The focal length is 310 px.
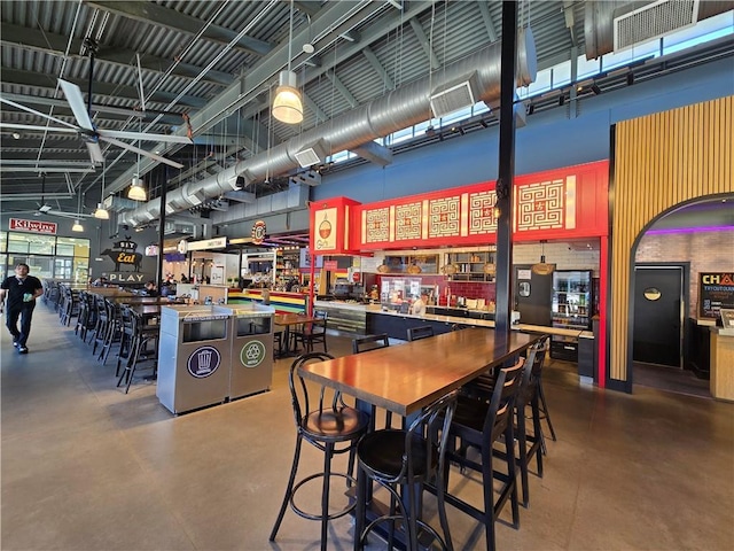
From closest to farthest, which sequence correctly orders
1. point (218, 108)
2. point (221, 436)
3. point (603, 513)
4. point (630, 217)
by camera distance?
point (603, 513) < point (221, 436) < point (630, 217) < point (218, 108)

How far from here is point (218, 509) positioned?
199 centimetres

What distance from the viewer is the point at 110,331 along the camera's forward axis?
509 cm

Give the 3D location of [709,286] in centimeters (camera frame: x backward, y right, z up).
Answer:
(-563, 622, -20)

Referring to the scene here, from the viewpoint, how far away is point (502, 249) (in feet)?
11.5

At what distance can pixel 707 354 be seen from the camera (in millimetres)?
5316

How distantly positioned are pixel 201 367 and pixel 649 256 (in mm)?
8310

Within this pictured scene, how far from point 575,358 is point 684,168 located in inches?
139

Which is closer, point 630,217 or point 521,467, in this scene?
point 521,467

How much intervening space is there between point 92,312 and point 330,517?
24.2 ft

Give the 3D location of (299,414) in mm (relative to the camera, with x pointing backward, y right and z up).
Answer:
(-1770, -383, -796)

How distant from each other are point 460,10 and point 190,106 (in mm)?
5423

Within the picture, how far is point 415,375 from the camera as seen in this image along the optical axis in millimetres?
1694

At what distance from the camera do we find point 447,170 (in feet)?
24.9

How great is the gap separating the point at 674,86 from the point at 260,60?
264 inches

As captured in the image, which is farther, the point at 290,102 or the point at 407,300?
the point at 407,300

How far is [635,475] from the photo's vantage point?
8.11ft

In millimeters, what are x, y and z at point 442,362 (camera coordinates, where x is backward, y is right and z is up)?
(-2025, 491, -566)

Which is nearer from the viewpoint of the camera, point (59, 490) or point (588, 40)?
point (59, 490)

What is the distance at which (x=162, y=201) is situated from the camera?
9.16 metres

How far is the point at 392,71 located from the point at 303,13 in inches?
88.0

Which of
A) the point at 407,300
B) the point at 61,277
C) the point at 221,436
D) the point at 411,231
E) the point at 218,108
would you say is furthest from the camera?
the point at 61,277

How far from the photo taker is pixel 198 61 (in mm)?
5211
